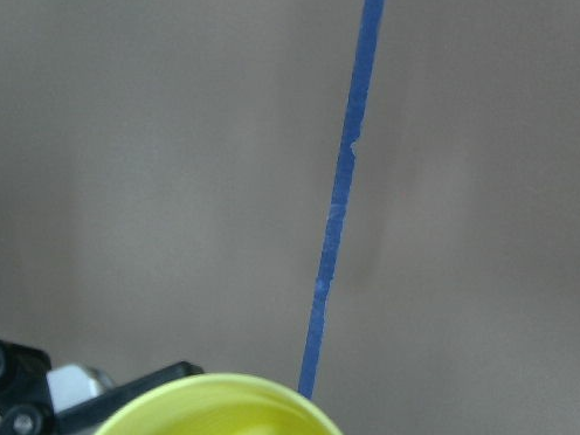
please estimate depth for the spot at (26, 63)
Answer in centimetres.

Around 38.2 centimetres.

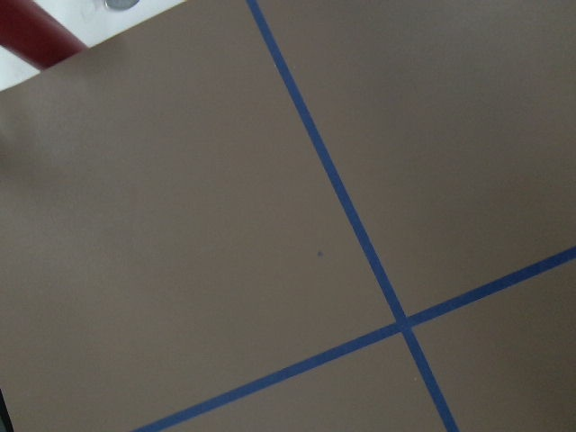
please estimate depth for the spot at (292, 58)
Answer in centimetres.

Around 43.1 centimetres.

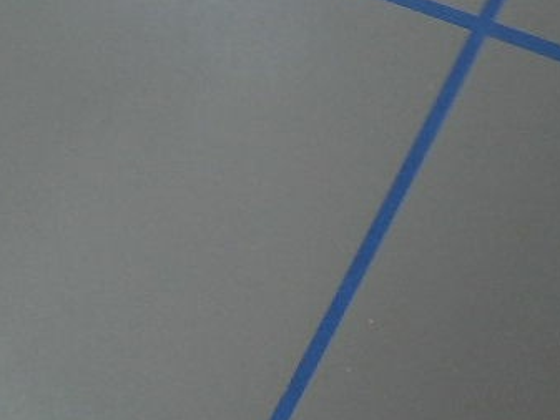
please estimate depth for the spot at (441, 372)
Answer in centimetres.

Around 44.8 centimetres.

